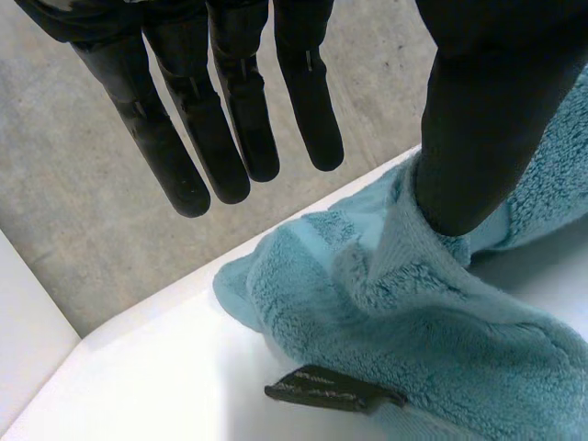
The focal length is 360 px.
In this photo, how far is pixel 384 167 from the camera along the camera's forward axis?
0.612 m

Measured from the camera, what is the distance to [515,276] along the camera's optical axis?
7.01 inches

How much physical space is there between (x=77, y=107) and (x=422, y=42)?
582 millimetres

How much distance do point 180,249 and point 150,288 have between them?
0.081 metres

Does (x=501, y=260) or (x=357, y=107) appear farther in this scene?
(x=357, y=107)

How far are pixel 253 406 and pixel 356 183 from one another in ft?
1.519

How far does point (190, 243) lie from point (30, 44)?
0.365 metres

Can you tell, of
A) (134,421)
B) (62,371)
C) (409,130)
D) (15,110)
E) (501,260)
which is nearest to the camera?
(501,260)

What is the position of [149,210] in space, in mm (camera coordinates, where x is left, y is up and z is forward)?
(233, 20, 575)

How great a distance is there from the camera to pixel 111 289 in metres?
0.576

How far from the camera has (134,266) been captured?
580 mm

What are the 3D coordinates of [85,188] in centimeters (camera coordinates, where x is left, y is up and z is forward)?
(32.1, 5.4, 55.1)

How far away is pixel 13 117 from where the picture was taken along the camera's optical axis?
0.520 meters

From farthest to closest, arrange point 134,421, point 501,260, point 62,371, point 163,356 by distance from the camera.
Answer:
point 62,371 → point 163,356 → point 134,421 → point 501,260

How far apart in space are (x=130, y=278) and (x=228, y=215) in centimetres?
18.6

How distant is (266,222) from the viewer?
617 mm

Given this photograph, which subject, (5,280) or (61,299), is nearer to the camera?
(5,280)

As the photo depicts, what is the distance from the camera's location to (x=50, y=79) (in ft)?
1.719

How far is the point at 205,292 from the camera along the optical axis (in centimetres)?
43.7

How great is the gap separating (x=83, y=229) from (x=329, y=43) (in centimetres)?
50.0

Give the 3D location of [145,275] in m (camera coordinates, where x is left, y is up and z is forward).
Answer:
(0.243, -0.084, 0.585)

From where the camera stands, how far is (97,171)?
0.552 metres
